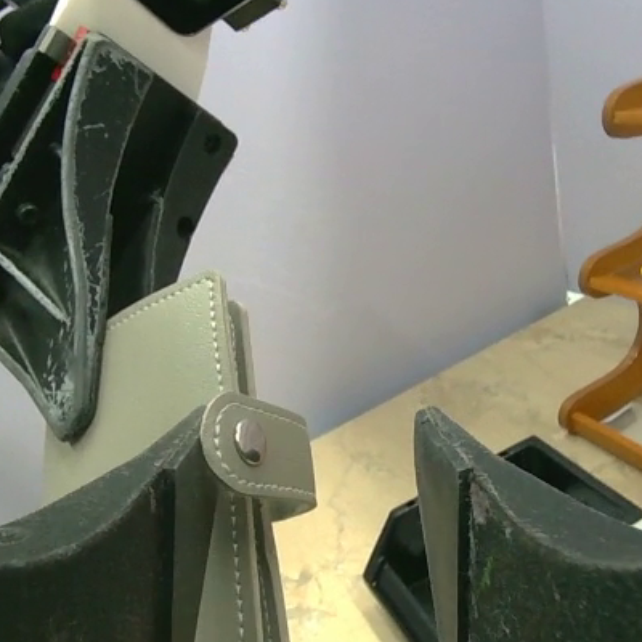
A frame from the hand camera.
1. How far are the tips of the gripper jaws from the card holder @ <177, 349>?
4.4 cm
